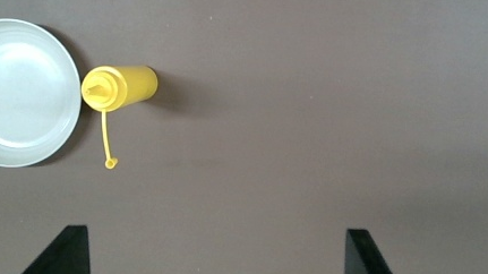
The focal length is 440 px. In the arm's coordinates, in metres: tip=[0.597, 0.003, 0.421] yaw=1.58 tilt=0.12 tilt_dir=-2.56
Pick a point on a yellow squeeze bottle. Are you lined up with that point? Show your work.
Yellow squeeze bottle: at (109, 87)
Where the gripper would land: (259, 117)
Offset right in the picture: about -0.147 m
Offset up in the picture: about 0.048 m
Picture right, in the arm's axes = (cos(yaw), sin(yaw)) = (cos(1.58), sin(1.58)) = (-0.009, 1.000)
Picture up, in the arm's axes = (-sin(yaw), cos(yaw)) = (-1.000, -0.009)
Move = offset right * picture right + offset up * picture up = -0.147 * (-0.009, 1.000) + 0.048 * (-1.000, -0.009) = (-0.047, -0.147) m
New position = tip + move = (0.597, 0.003) + (-0.047, -0.147) = (0.550, -0.144) m
Distance to move = sqrt((-0.047)^2 + (-0.147)^2) = 0.154 m
Lined up (within 0.02 m)? 0.154 >= 0.02, so no
